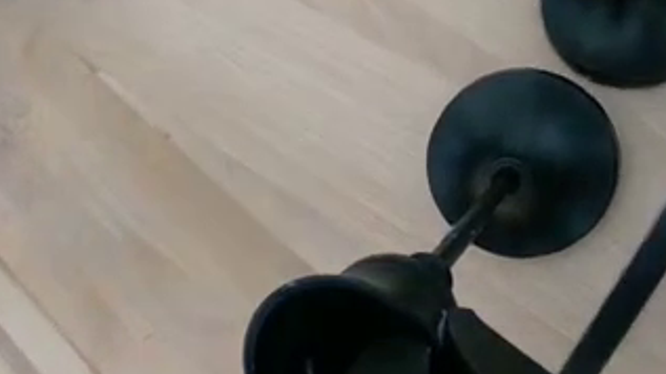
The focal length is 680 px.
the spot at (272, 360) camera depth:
106 millimetres
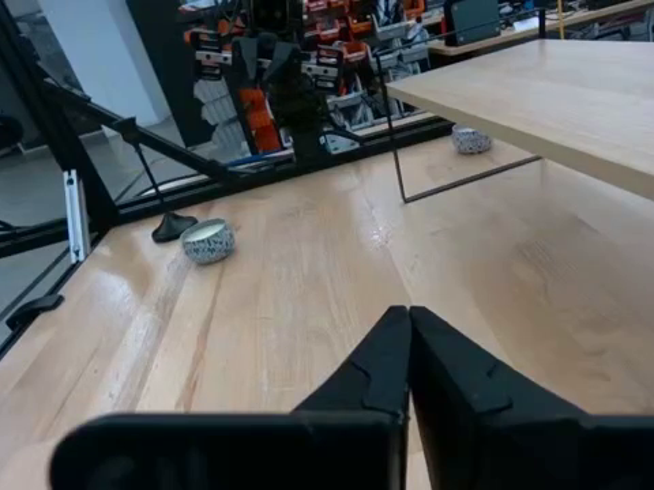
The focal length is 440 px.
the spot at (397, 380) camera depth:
67 millimetres
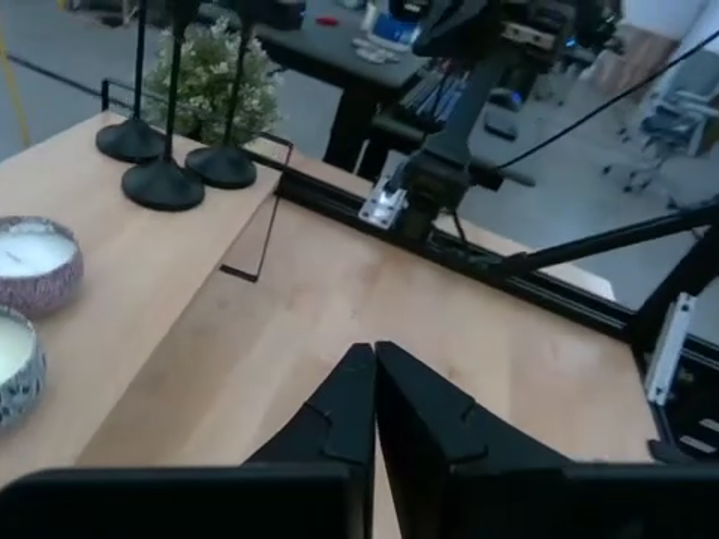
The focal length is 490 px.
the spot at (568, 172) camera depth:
4067 millimetres
